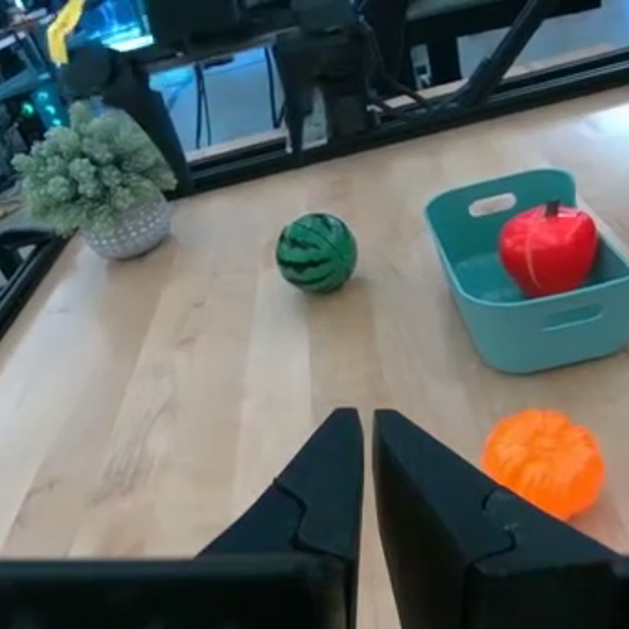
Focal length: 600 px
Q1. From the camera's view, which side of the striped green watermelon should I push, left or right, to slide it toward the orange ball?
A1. left

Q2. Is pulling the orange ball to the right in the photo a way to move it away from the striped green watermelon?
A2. yes

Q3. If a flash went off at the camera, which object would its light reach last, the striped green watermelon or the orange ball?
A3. the striped green watermelon

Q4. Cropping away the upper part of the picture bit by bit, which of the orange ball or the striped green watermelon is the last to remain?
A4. the orange ball

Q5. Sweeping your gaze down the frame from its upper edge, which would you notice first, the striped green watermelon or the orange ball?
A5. the striped green watermelon

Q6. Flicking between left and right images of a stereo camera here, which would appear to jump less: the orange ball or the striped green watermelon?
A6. the striped green watermelon

